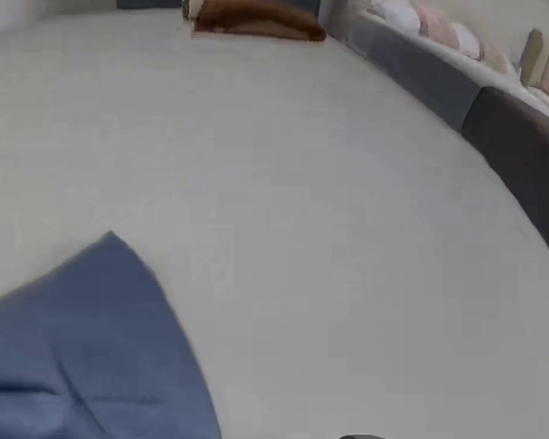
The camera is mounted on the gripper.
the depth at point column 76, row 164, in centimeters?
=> 22.2 centimeters
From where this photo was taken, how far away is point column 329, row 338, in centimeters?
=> 16.6 centimeters
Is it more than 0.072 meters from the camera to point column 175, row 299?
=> yes
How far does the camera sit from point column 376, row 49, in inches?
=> 79.7 inches
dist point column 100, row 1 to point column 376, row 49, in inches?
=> 72.3 inches
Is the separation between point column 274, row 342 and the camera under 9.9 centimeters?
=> no
